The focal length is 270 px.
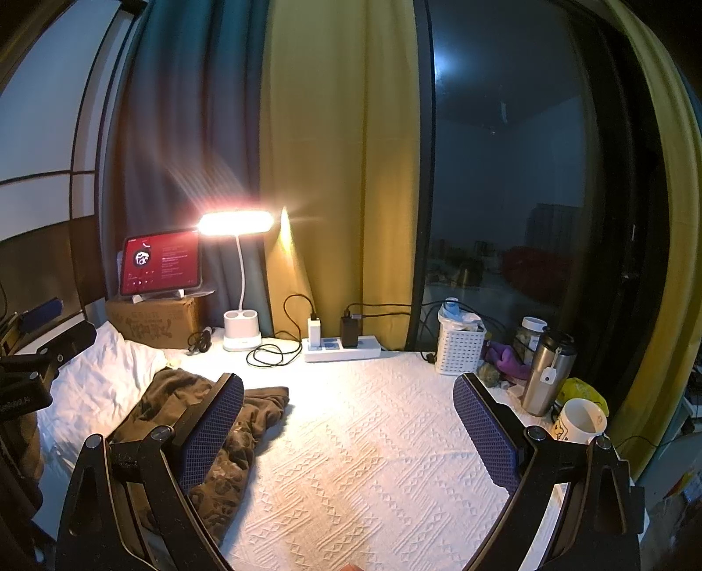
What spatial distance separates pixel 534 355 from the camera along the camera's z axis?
1.370 feet

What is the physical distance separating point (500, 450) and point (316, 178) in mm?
563

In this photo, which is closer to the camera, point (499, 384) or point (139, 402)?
point (139, 402)

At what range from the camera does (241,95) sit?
43.4 centimetres

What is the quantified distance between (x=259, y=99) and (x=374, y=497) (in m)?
0.769

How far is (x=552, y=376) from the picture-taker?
0.361m

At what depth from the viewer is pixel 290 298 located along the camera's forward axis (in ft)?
2.154

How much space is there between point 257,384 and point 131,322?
39.5 centimetres

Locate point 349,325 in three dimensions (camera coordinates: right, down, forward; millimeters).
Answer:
(1, 61, 628)

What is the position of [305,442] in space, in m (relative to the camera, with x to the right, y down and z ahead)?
(-0.071, 0.235, 0.397)

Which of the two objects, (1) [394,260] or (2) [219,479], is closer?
(2) [219,479]

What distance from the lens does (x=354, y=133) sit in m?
0.502

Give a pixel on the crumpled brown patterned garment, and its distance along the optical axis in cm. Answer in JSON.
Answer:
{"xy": [238, 455], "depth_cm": 31.9}

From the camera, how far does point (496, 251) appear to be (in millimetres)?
663

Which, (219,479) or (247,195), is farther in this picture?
(247,195)

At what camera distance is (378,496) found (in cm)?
30.0

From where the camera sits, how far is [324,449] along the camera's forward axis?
38.4 cm

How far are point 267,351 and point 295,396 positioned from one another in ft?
0.614
